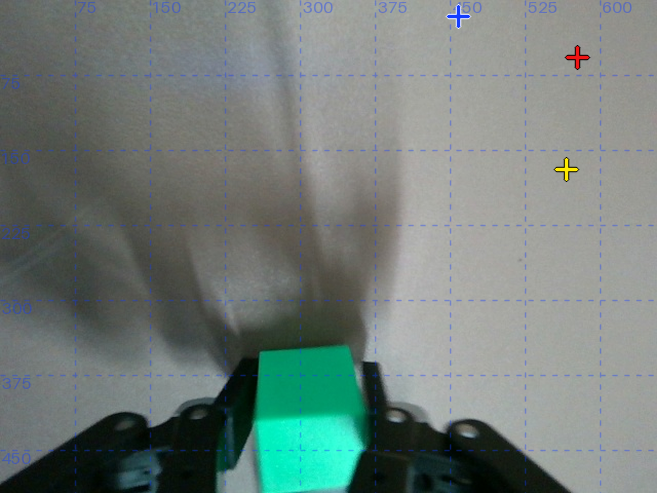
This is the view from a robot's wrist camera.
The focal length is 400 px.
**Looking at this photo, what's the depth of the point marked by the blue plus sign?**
13 cm.

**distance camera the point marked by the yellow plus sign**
16 cm.

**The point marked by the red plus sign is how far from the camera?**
14 cm.

